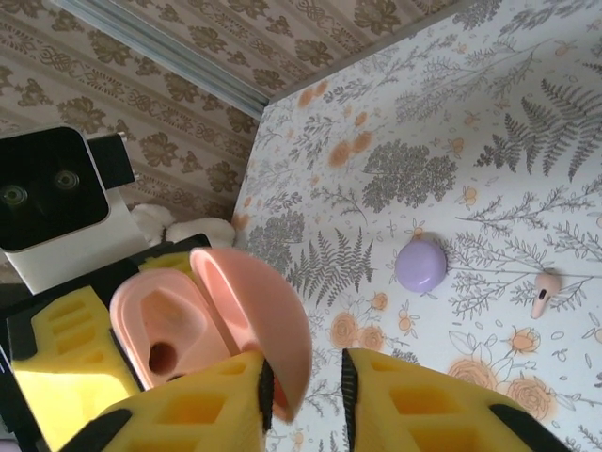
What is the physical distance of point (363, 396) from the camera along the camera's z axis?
6.8cm

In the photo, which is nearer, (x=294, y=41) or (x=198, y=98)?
(x=294, y=41)

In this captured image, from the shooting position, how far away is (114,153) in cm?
15.8

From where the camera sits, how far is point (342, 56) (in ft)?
2.007

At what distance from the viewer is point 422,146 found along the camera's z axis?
0.400 meters

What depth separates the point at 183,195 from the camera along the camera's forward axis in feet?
2.387

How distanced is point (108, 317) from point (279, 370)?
0.060 metres

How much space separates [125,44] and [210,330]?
73.4cm

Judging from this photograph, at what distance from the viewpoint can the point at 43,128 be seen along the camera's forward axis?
5.41 inches

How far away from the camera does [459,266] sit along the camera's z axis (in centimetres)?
32.4

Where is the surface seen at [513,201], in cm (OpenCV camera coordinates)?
(17.5, -2.0, 30.5)

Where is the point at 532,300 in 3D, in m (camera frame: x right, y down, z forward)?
(0.171, 0.056, 0.271)

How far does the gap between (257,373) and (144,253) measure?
102mm

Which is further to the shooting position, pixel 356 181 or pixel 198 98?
pixel 198 98

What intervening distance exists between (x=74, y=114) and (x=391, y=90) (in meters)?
0.521

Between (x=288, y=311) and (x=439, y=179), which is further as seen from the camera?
(x=439, y=179)

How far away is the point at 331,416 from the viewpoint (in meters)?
0.380
